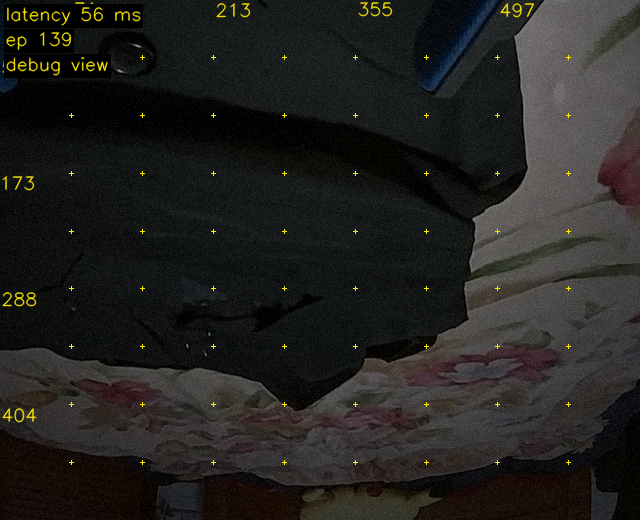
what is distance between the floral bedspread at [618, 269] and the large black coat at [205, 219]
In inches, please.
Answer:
13.4 inches.
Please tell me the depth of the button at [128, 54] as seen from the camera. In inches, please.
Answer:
7.0 inches.
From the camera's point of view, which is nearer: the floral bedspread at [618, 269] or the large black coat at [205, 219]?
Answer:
The large black coat.
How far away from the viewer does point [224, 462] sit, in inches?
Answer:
49.6 inches.
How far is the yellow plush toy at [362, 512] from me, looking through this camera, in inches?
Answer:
55.4 inches.
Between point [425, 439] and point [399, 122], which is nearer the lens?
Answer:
Point [399, 122].
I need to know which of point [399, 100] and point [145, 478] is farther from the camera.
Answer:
Point [145, 478].
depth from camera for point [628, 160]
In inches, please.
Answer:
10.4 inches.
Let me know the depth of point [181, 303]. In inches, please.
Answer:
15.5 inches.
